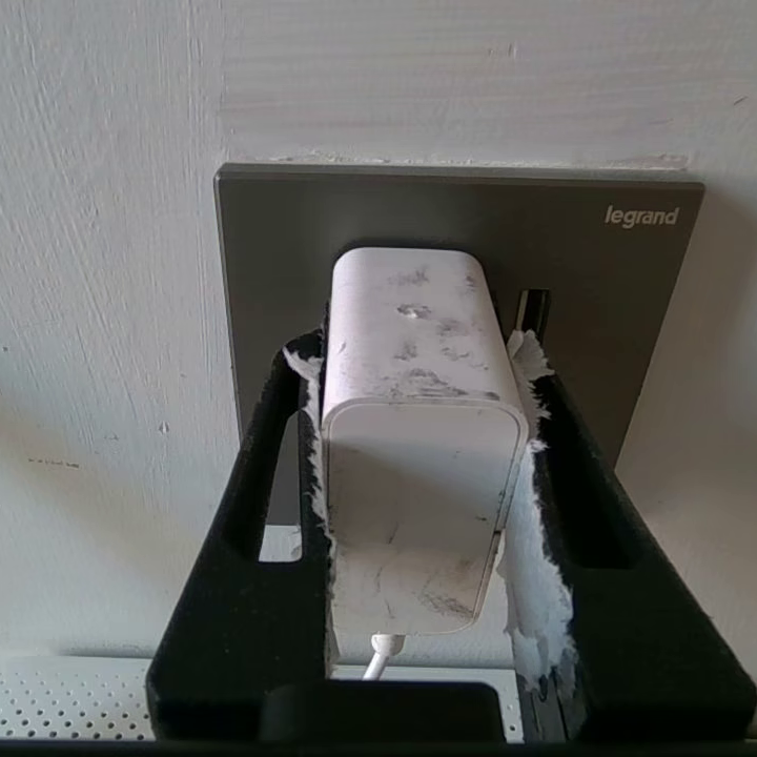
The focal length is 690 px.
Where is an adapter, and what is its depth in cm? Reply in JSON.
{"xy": [415, 452], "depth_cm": 10.0}
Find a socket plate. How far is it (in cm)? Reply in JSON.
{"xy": [621, 304], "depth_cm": 14.4}
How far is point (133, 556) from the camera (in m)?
0.202
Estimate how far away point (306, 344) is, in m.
0.127
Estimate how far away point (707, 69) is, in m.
0.125
